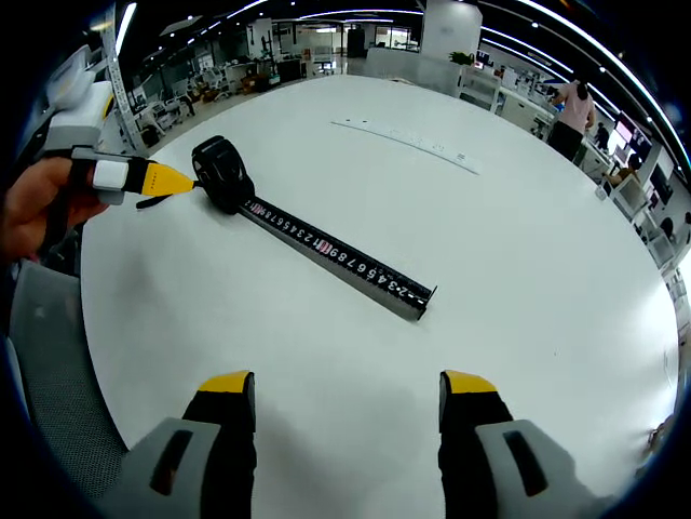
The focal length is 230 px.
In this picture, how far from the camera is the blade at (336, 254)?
The depth is 7.8 in.
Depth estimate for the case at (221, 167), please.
About 7.9 in.
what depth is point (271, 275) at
The camera is 7.9 in from point (271, 275).
